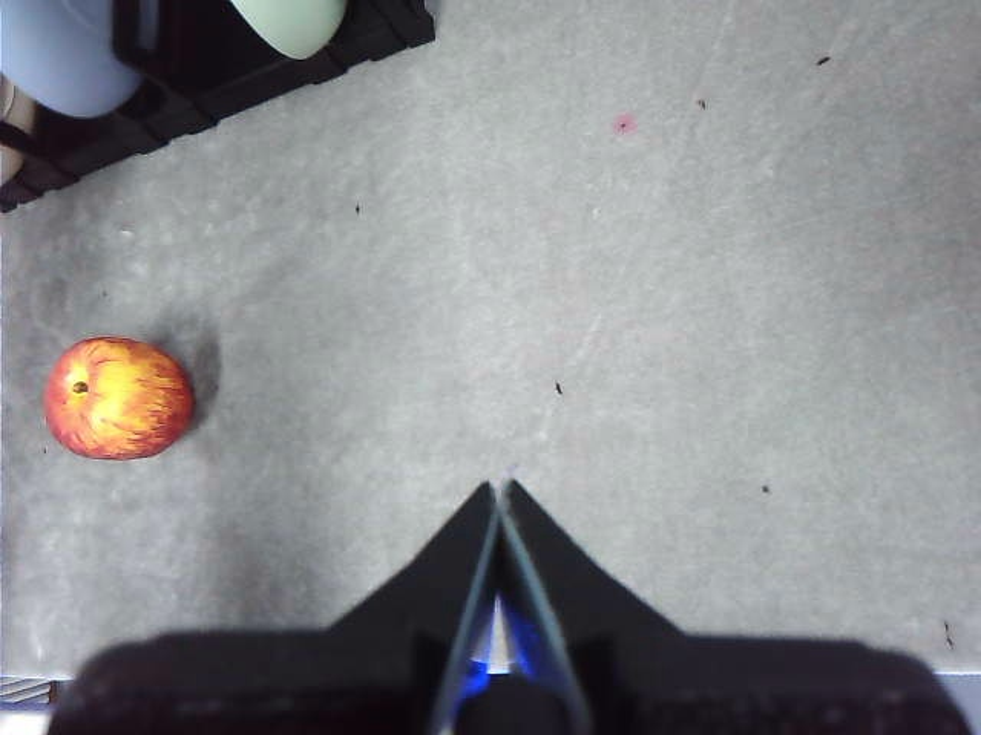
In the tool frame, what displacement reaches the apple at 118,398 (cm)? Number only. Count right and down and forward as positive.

(-21.1, 8.4, 23.6)

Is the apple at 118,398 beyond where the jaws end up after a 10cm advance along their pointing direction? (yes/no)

Yes

